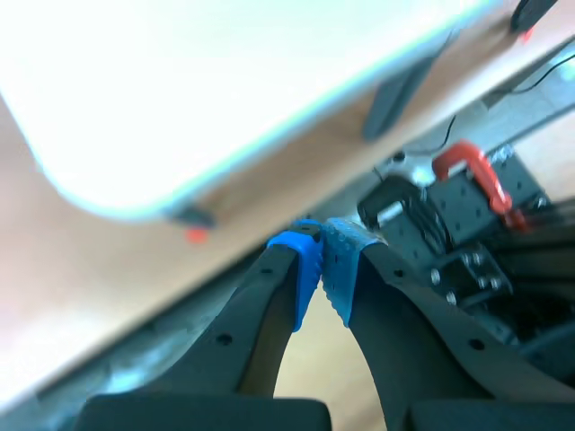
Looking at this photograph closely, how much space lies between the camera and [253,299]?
0.267 feet

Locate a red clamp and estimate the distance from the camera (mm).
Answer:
(486, 174), 407 mm

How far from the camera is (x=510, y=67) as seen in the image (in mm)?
462

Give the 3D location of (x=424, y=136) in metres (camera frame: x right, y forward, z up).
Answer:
(0.178, 0.466, 0.115)

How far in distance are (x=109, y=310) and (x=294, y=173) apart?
0.285 metres

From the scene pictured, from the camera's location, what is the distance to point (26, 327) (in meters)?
0.427

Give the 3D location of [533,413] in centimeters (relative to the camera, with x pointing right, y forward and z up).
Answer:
(3.2, 4.5, -2.5)

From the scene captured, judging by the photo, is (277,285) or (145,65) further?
(145,65)

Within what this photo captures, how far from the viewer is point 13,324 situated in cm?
42.7

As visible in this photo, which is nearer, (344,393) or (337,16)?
(337,16)

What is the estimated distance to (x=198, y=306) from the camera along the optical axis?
2.023 feet

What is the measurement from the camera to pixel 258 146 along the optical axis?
0.732ft

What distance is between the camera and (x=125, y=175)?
0.726 feet

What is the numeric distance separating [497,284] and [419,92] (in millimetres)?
259

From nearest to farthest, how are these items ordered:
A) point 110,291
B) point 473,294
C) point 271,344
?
point 271,344, point 473,294, point 110,291

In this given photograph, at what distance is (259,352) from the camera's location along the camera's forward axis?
7.1cm

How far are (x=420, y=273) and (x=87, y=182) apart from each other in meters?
0.343

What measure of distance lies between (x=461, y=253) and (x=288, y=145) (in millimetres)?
242
